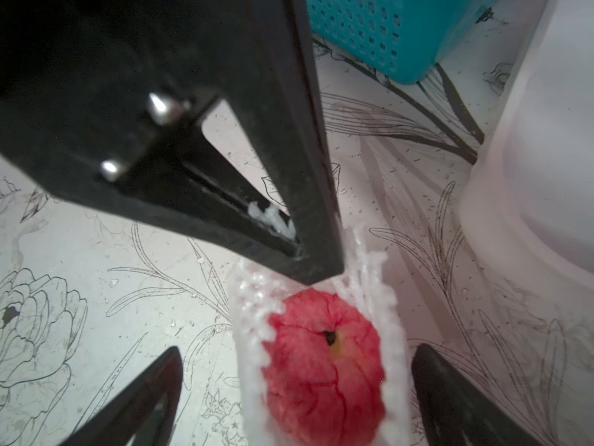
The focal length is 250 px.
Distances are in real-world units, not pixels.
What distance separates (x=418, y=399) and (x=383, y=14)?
0.680 feet

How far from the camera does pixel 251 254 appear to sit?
0.08 m

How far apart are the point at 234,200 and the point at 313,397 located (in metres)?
0.08

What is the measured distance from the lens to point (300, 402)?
0.10m

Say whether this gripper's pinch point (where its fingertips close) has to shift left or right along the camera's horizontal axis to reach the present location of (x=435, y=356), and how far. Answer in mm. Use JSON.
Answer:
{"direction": "right", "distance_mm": 46}

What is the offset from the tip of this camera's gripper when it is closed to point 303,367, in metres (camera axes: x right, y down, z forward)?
(0.002, 0.006, 0.007)

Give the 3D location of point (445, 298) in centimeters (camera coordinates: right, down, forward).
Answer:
(9.8, 4.6, 16.6)

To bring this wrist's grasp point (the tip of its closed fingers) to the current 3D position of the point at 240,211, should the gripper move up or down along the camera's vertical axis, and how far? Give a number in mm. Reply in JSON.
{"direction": "up", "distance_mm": 53}

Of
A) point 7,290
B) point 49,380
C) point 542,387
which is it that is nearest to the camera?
point 542,387

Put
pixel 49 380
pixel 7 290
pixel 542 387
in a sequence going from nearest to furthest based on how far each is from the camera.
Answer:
pixel 542 387, pixel 49 380, pixel 7 290

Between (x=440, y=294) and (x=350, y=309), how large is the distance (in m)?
0.09

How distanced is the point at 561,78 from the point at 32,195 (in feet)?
1.57

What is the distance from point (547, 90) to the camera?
19.6 cm

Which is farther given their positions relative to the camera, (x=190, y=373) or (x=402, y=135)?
(x=402, y=135)

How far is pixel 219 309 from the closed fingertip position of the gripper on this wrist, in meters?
0.11

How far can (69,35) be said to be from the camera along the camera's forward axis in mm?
37

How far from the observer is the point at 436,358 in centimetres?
8.5

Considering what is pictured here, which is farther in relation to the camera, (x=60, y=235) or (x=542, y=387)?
(x=60, y=235)

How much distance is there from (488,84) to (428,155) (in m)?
0.08

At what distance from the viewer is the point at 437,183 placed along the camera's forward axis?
0.19 m

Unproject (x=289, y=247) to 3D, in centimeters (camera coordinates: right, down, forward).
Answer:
(-0.2, 0.7, 7.8)

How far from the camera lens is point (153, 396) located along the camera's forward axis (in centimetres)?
7.9

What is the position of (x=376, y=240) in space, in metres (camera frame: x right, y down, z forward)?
(0.058, 0.012, 0.184)

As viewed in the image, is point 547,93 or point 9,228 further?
point 9,228

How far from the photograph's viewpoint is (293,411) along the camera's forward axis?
99mm

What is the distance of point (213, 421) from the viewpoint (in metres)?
0.16

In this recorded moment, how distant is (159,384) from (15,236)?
0.27 metres
